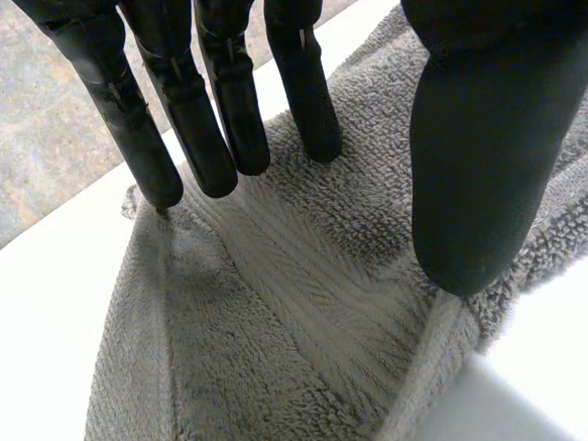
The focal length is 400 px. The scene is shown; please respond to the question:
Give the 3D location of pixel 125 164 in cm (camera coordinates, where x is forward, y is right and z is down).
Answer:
(59.2, -25.5, -8.4)

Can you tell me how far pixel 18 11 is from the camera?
1.660 ft

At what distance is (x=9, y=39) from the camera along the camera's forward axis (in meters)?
0.51

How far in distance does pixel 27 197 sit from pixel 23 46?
207 mm

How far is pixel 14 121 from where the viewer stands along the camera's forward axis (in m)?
0.54

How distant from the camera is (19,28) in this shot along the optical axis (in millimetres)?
510

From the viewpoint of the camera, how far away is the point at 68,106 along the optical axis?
0.56m

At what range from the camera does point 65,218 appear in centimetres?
52.5

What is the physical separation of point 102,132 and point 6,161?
0.13 m

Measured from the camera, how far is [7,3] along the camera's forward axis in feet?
1.64

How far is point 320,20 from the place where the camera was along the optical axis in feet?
2.23

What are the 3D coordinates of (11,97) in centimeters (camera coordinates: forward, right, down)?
(52.7, -38.5, -16.8)

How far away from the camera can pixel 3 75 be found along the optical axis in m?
0.52

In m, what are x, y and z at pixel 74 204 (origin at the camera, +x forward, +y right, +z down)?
(0.558, -0.315, -0.023)
